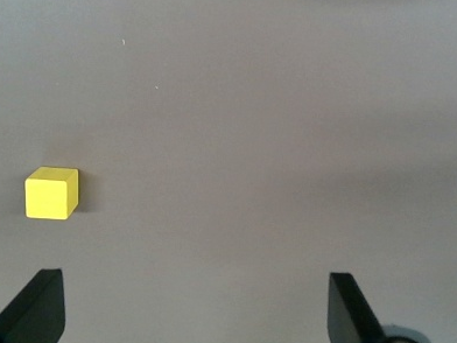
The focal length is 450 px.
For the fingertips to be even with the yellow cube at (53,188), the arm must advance 36 centimetres.
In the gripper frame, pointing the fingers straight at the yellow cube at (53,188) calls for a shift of 19 centimetres left and 6 centimetres down.
